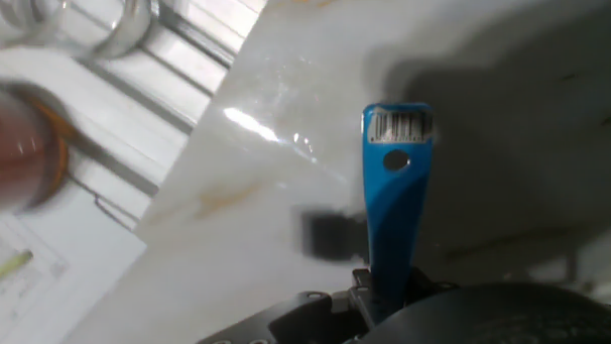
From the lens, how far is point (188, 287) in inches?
11.05

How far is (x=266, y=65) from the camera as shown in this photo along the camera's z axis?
256 millimetres

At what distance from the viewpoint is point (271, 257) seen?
0.902ft

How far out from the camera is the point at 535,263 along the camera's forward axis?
0.883 feet

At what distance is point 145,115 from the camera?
0.264m

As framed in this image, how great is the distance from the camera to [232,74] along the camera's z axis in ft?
0.846

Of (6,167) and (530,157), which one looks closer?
(6,167)

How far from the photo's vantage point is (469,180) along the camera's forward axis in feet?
0.859

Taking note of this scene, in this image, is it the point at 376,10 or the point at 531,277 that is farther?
the point at 531,277

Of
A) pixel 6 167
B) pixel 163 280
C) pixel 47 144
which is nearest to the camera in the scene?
pixel 6 167

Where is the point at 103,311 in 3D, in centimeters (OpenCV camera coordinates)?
(-12.6, 8.7, 28.6)

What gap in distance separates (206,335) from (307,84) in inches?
6.55

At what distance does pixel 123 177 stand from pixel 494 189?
0.217 m

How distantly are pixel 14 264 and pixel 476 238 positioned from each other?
11.02 inches

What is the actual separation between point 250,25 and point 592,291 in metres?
0.253

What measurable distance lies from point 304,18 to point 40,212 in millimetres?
194

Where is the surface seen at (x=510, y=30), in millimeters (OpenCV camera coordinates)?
(111, -76, 247)

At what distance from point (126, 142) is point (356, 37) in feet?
0.475

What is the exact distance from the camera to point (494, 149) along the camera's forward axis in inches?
10.17

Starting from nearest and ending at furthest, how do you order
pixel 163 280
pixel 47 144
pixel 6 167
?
pixel 6 167, pixel 47 144, pixel 163 280

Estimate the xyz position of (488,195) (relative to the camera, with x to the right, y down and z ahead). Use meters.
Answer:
(0.106, 0.013, 0.263)

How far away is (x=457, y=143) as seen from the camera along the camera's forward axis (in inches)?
10.18

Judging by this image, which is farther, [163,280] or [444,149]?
[163,280]
